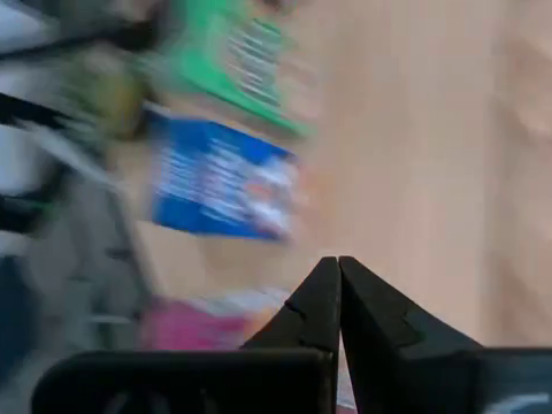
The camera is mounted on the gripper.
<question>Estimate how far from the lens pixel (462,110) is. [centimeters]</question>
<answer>25.1cm.</answer>
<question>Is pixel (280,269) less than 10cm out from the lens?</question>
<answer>No.</answer>
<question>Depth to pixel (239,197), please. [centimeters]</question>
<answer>27.6cm.</answer>
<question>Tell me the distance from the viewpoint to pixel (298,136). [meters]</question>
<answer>0.336m.</answer>
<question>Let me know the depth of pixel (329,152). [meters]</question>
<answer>0.315m.</answer>
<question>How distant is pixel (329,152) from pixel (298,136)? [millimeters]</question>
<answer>37mm.</answer>
